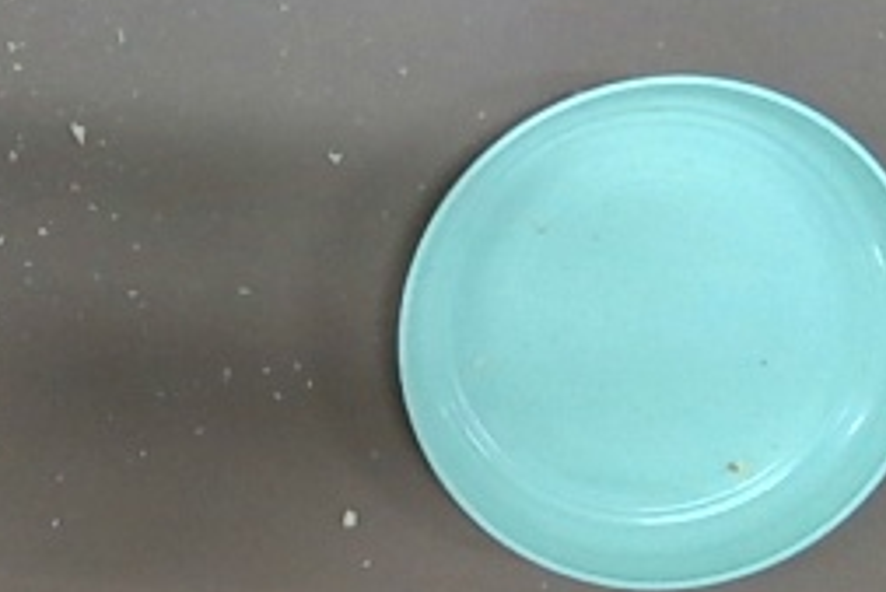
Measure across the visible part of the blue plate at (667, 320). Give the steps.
True span ≈ 19.9 cm
Edge pixels: (667, 78), (667, 586)
Span in pixels = 586 - 78 = 508 px
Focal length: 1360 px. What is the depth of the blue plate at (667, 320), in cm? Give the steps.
Depth = focal length × true span / span in pixels = 1360 × 19.9 / 508 = 53.3 cm
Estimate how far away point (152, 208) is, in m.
0.53
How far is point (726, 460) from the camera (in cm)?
52.8
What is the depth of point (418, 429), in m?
0.51
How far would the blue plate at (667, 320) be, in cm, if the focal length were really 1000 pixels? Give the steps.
Depth = focal length × true span / span in pixels = 1000 × 19.9 / 508 = 39.2 cm
